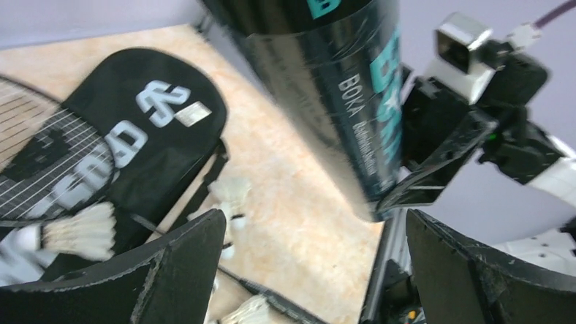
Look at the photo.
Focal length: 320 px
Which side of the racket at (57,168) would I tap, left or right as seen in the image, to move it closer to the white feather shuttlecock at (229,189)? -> left
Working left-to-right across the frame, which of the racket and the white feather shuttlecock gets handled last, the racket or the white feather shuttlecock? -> the white feather shuttlecock
